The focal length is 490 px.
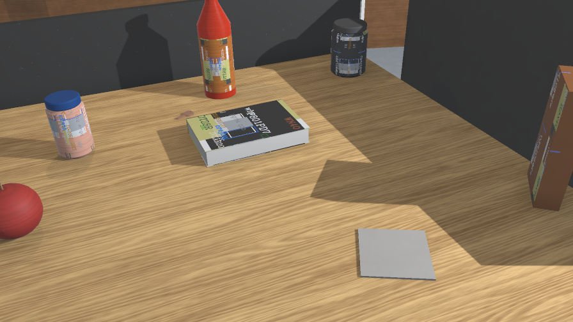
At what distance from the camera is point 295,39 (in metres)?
1.24

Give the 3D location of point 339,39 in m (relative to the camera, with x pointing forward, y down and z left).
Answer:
(1.115, -0.274, -0.121)

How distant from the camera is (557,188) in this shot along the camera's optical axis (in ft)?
2.31

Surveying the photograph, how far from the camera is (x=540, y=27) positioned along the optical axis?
0.97 metres

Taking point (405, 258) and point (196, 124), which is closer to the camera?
point (405, 258)

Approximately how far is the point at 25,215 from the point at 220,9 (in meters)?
0.55

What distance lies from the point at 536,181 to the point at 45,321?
2.254 feet

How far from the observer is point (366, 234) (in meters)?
0.69

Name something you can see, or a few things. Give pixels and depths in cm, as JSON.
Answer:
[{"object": "box", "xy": [554, 145], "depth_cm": 67.4}, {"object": "jar", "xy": [69, 124], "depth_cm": 83.7}, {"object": "tile", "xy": [394, 254], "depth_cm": 65.0}]

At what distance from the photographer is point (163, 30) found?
1104mm

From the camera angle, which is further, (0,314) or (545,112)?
(545,112)

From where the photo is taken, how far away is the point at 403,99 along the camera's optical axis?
1.06 meters

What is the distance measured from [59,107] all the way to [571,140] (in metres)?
0.78

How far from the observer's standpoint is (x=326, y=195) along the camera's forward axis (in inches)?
30.30

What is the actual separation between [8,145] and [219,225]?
1.599 ft

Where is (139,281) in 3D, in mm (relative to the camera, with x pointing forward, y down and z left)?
(623, 152, 185)

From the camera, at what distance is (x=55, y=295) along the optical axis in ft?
1.99

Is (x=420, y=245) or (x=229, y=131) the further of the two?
(x=229, y=131)
